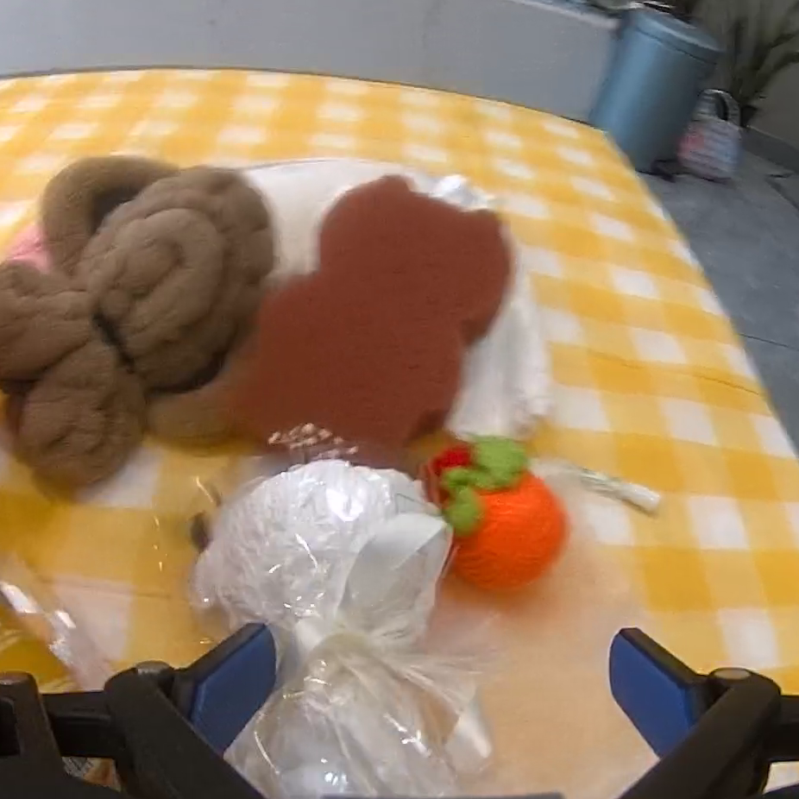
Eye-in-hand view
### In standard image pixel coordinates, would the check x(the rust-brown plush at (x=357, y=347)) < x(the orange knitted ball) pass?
yes

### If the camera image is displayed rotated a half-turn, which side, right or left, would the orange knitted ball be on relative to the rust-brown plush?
left

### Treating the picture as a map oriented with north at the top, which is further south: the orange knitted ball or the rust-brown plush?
the orange knitted ball

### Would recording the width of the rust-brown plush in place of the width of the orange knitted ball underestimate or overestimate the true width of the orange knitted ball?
overestimate

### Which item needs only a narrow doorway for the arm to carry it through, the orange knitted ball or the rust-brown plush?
the orange knitted ball

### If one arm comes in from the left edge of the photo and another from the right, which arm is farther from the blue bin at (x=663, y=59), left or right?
left

